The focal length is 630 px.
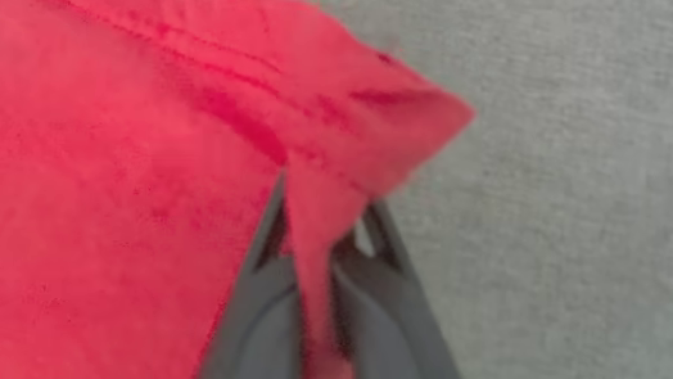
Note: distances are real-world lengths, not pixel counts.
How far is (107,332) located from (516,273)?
0.120 metres

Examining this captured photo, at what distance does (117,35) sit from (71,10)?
16 mm

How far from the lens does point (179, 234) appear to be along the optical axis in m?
0.183

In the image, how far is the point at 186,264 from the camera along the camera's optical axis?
18.2cm

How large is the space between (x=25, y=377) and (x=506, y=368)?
0.138 m

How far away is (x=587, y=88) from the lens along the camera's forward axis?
0.196m

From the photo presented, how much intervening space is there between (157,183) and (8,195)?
0.142ft

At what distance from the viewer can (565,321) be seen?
0.190 m

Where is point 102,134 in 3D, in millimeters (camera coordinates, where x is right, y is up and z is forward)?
(-69, 16, 183)

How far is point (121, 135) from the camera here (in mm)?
183

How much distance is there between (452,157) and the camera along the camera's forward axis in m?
0.190

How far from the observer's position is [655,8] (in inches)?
7.91

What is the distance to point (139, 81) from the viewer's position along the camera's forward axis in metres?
0.183

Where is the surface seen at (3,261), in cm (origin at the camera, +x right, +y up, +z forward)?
(-9.6, -2.1, 17.9)

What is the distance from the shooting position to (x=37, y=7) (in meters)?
0.184

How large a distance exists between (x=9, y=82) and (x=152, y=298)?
7.7 centimetres

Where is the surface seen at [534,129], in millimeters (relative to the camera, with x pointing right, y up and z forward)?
(61, 19, 194)
